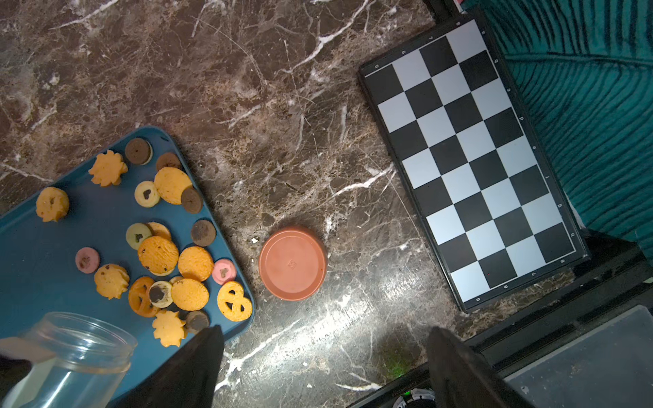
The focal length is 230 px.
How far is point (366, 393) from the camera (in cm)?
28.3
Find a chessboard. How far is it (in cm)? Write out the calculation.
Location: (488, 197)
Edges: (415, 37), (527, 285)
Span in the image = √((527 − 415)² + (285 − 37)²) = 272 px
Physical span ≈ 27.6 cm
Distance = focal length × physical span ÷ span in the image = 230 × 27.6 ÷ 272 = 23.3 cm
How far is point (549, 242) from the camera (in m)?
0.240
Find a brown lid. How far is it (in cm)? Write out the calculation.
Location: (293, 254)
Edges: (277, 232), (309, 296)
Span in the image = √((309 − 277)² + (296 − 232)²) = 72 px
Physical span ≈ 7.9 cm
Distance = focal length × physical span ÷ span in the image = 230 × 7.9 ÷ 72 = 25.2 cm
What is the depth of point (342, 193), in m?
0.283
